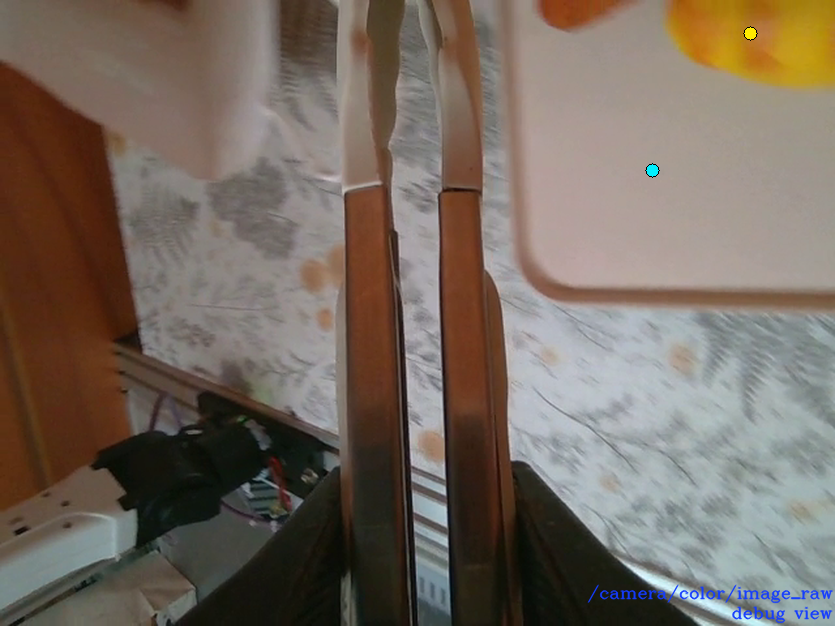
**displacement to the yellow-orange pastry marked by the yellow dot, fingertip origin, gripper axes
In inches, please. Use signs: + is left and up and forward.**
-5.1, +3.3, +6.2

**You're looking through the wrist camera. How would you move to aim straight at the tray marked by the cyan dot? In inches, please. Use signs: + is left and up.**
-4.6, +0.9

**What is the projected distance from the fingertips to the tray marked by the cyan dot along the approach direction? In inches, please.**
7.6

